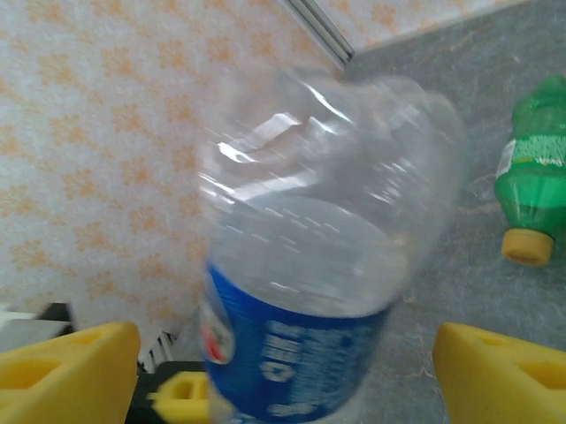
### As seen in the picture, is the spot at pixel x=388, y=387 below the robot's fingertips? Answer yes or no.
Yes

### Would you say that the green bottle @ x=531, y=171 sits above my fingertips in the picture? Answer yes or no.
Yes

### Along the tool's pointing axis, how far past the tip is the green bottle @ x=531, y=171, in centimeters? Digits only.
17.2

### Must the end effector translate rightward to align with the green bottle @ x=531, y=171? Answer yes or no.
Yes

